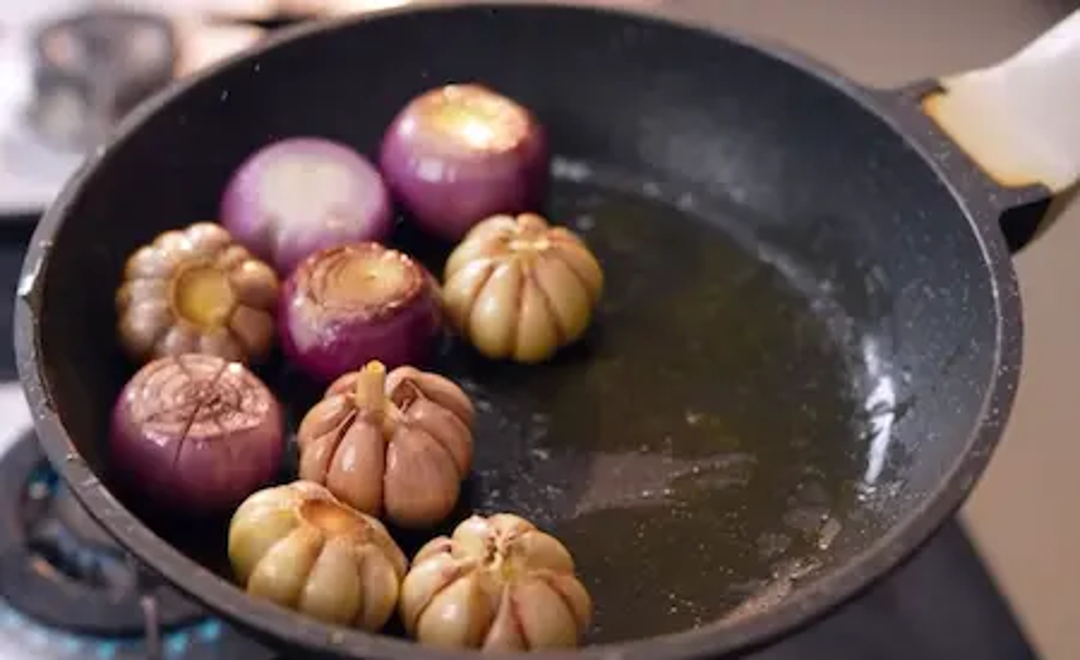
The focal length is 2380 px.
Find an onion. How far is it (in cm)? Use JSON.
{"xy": [306, 200], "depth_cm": 70.8}
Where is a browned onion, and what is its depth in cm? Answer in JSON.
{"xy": [195, 435], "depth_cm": 63.2}
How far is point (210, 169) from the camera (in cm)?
72.8
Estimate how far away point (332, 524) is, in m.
0.614
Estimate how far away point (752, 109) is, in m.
0.758
